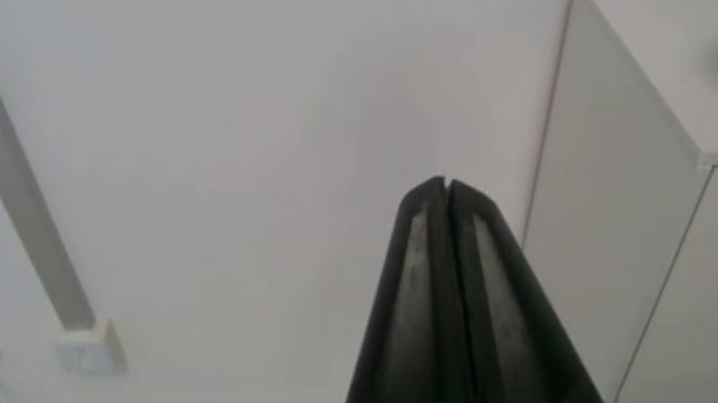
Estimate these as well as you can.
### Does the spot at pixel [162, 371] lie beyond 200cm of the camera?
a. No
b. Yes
a. No

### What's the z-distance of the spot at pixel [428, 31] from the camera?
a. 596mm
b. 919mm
a. 596mm

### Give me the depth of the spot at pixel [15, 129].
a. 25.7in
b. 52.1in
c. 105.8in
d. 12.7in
a. 25.7in

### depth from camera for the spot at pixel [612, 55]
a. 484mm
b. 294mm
a. 484mm

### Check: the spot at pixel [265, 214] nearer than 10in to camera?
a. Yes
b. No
b. No

